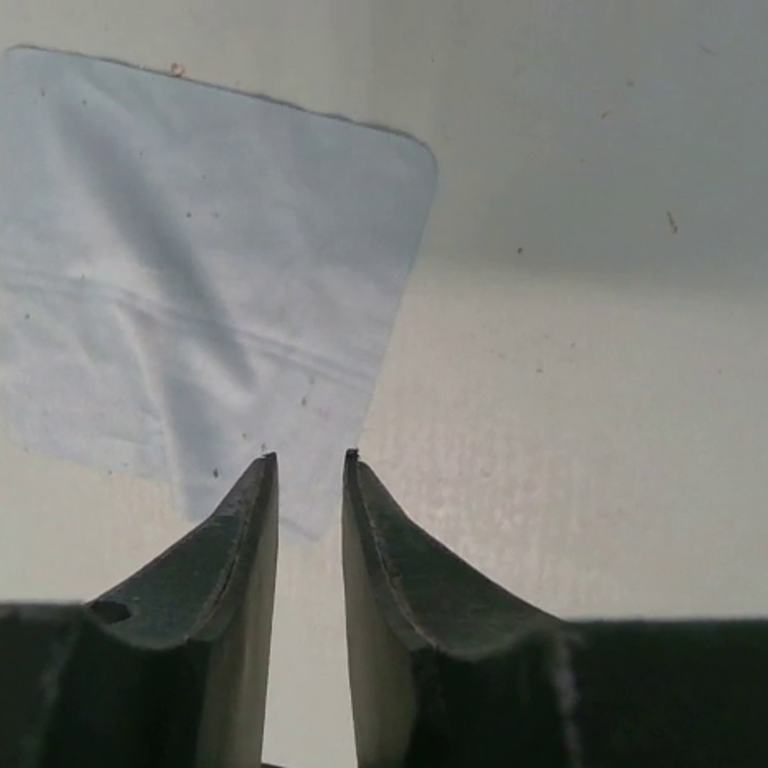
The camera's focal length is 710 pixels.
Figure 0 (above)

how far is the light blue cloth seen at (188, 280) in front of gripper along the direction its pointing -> 8.8 centimeters.
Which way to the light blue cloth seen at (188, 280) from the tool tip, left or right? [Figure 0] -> Left.
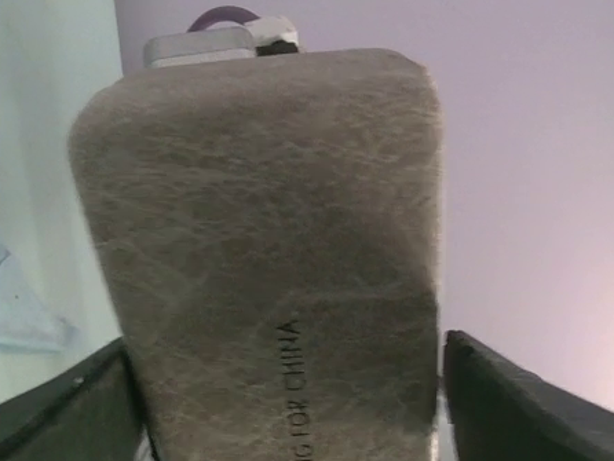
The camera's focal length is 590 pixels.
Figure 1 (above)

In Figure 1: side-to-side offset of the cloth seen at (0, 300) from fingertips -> 21.7 centimeters to the left.
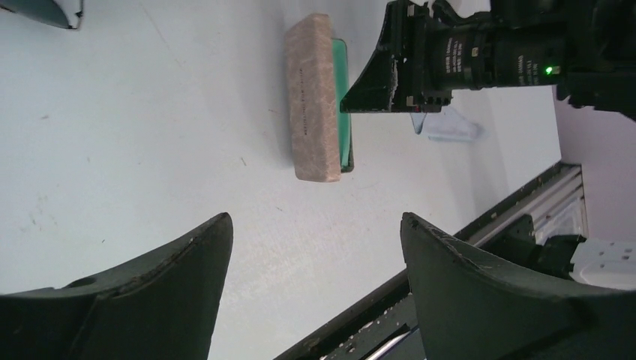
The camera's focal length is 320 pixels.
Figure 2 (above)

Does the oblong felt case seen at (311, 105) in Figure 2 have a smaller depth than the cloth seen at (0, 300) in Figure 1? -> Yes.
